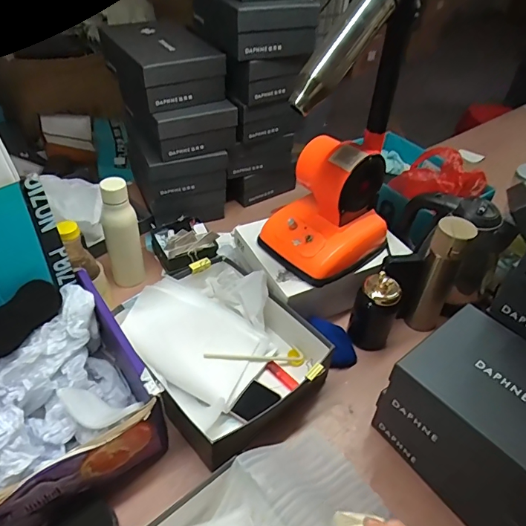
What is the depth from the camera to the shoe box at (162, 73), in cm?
96.6
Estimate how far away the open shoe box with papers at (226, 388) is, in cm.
76.9
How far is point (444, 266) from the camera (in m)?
0.79
